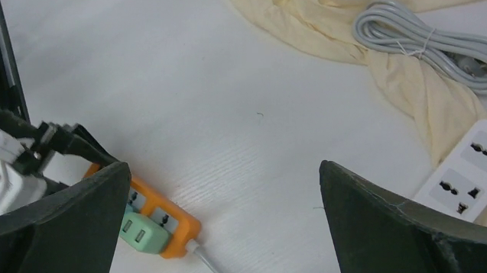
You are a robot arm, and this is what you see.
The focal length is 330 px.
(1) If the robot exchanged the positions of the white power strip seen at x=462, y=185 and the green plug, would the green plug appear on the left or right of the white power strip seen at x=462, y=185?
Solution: right
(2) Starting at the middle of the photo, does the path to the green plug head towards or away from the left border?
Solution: towards
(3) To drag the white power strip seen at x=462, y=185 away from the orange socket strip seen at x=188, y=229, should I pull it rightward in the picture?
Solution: yes
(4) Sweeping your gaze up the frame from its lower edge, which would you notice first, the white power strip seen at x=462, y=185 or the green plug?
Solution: the green plug
